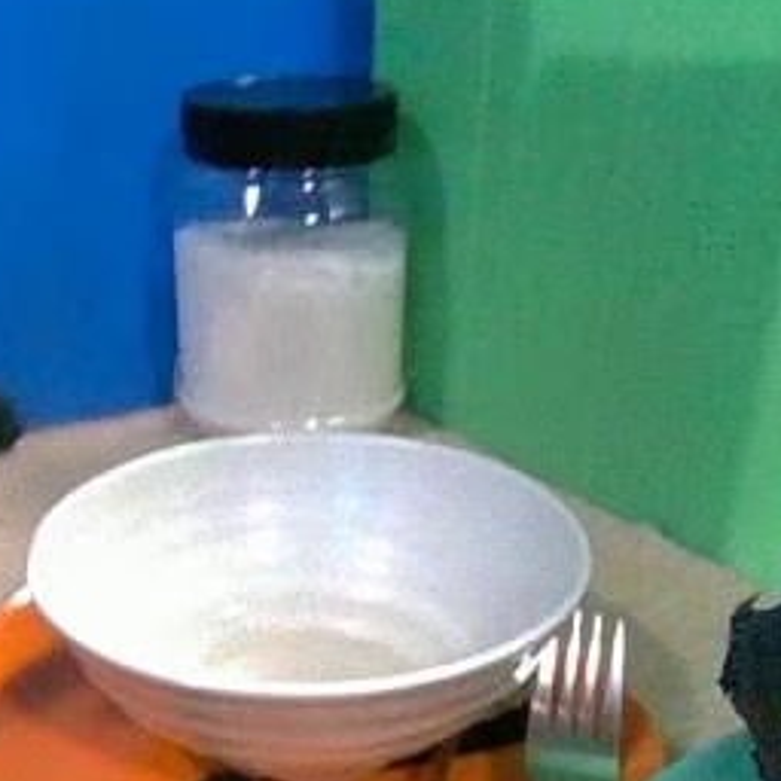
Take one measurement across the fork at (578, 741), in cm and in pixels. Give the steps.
Real size ≈ 2.5 cm
Opposite edges: (526, 739), (620, 743)
Size in the image = √((620 − 526)² + (743 − 739)²) = 94 px
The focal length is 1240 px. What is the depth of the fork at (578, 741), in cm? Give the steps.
Distance = focal length × real size / size in the image = 1240 × 2.5 / 94 = 33.0 cm
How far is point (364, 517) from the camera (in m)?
0.41
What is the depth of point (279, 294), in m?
0.53
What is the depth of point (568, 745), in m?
0.33
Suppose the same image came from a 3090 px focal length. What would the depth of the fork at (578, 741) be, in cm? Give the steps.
Distance = focal length × real size / size in the image = 3090 × 2.5 / 94 = 82.2 cm
